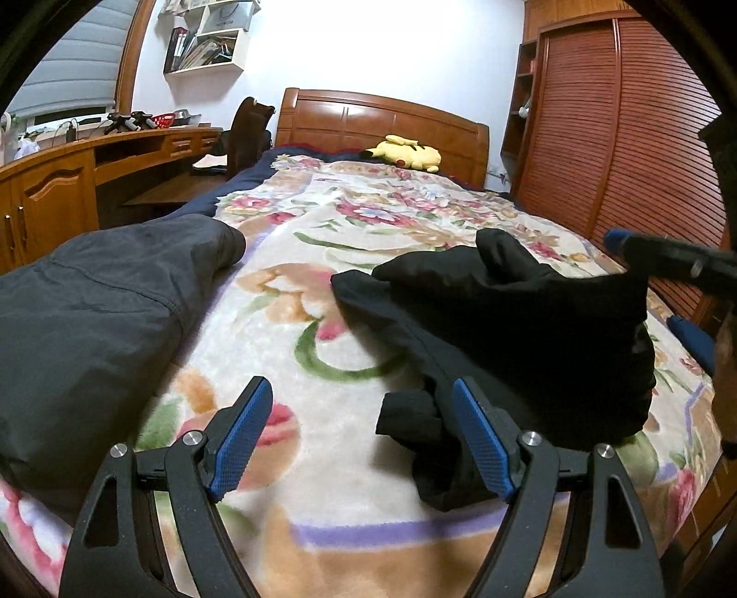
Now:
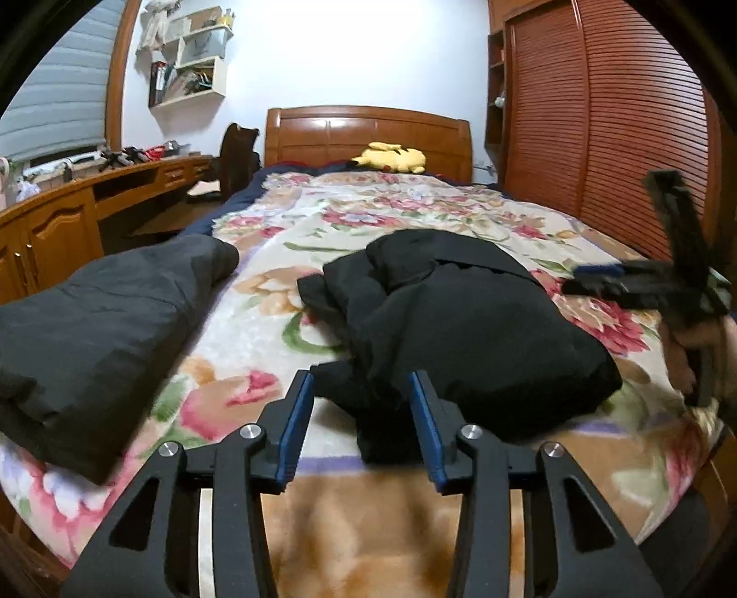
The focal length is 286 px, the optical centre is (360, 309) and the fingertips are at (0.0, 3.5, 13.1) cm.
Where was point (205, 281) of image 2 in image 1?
[206, 274]
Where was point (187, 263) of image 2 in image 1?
[187, 251]
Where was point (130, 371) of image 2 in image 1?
[109, 399]
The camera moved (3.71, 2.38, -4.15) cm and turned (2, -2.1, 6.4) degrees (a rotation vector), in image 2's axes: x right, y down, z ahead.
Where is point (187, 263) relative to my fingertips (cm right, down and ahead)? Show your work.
In image 1: (187, 251)
Lens distortion: too large to triangulate
Depth by eye ≈ 27.3 cm
Right of the camera ≈ -19.4 cm
Down from the camera ≈ -5.2 cm
Offset = (right, down, depth) - fingertips = (-19.4, -5.2, 27.3) - (0.0, 3.5, 13.1) = (-19.4, -8.7, 14.2) cm
Would closing now pinch that exact spot? no
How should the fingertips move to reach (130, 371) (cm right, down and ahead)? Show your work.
In image 1: (109, 399)
Lens distortion: too large to triangulate
Depth by eye ≈ 15.3 cm
Right of the camera ≈ -16.8 cm
Down from the camera ≈ 4.5 cm
Offset = (right, down, depth) - fingertips = (-16.8, 4.5, 15.3) - (0.0, 3.5, 13.1) = (-16.8, 1.0, 2.2) cm
Would closing now pinch that exact spot? no
